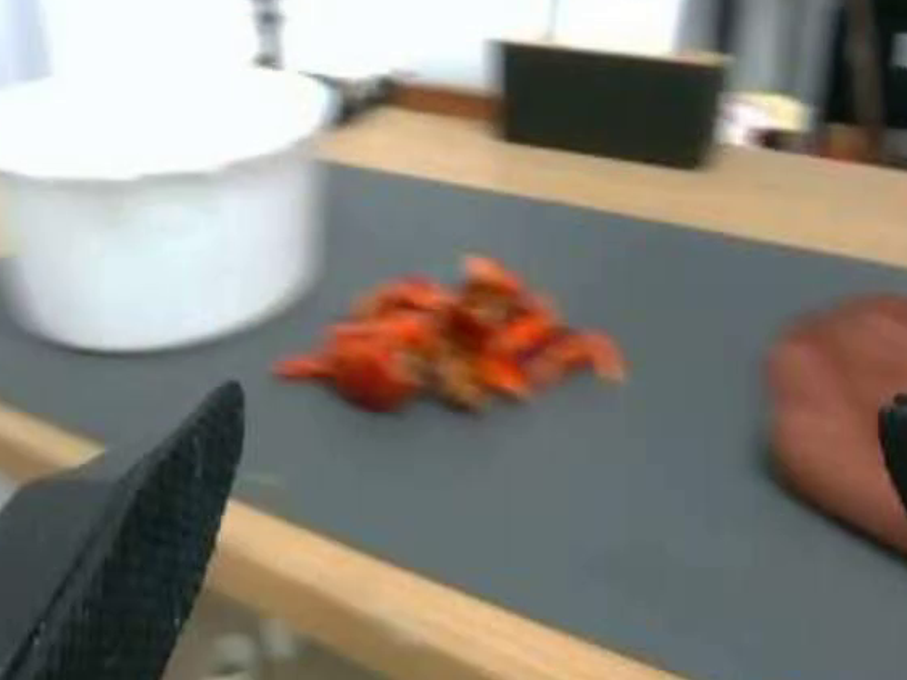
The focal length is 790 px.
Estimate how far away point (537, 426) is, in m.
0.418
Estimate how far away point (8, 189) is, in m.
0.429
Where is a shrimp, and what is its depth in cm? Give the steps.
Location: (451, 342)
Edges: (287, 377), (557, 315)
Apparent size = √((557 − 287)² + (377 − 315)²) = 277 px
Physical size ≈ 16.7 cm
Distance from the camera = focal length × physical size / apparent size = 790 × 16.7 / 277 = 47.6 cm
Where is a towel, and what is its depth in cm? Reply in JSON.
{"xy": [849, 387], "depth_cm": 42.7}
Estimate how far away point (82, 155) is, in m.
0.574
